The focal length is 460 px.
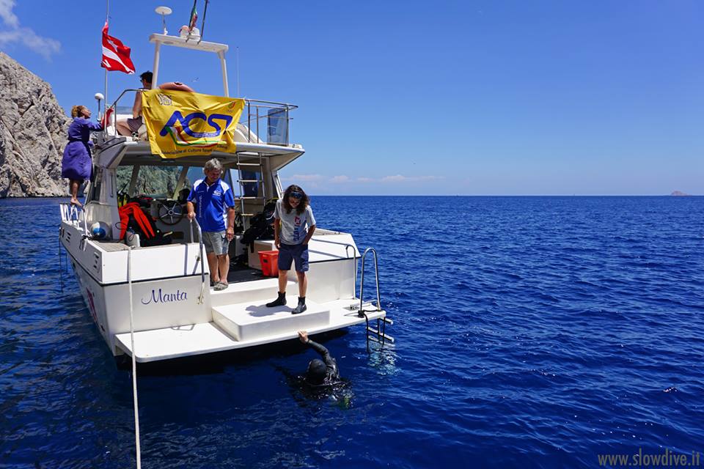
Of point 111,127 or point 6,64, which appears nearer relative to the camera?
point 111,127

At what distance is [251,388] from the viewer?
19.4 feet

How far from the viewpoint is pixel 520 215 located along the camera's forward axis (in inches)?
2295

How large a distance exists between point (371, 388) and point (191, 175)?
6640 mm

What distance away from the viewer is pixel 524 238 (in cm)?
2870

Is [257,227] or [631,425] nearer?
[631,425]

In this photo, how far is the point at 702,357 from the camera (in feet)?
25.7

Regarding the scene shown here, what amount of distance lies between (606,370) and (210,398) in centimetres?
598

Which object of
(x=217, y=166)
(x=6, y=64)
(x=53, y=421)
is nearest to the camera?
(x=53, y=421)

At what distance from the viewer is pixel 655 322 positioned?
10016 mm

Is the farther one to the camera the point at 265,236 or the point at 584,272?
the point at 584,272

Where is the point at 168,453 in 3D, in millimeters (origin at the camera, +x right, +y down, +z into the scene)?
(-1808, 2161, 4496)

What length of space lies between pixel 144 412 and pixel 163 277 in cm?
163

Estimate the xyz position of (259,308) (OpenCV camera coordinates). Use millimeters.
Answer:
(-1290, 1035, 6355)

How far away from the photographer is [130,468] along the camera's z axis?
430 centimetres

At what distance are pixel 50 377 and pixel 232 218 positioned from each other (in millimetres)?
3352

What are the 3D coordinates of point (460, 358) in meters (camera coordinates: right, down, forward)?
(1.79, 2.05, 7.54)

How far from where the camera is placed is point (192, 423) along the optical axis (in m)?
5.05

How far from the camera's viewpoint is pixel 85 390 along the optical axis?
19.4 feet

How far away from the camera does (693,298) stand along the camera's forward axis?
12453 millimetres

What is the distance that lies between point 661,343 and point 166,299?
8.74 metres

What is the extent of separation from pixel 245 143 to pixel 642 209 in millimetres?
85401

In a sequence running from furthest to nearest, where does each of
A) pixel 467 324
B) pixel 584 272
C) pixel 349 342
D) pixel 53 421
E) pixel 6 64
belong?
1. pixel 6 64
2. pixel 584 272
3. pixel 467 324
4. pixel 349 342
5. pixel 53 421
